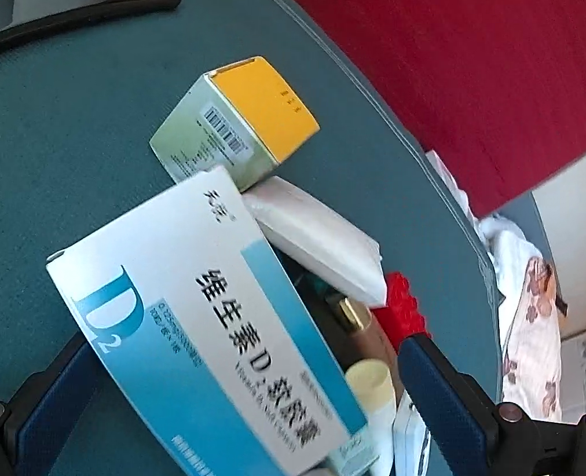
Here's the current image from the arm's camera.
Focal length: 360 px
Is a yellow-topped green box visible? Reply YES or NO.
YES
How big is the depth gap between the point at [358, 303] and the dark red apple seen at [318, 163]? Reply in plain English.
I can't spot any dark red apple.
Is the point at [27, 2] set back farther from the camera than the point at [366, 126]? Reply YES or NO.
NO
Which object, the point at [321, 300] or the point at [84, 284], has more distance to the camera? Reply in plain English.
Between the point at [321, 300] and the point at [84, 284], the greater distance from the camera belongs to the point at [321, 300].
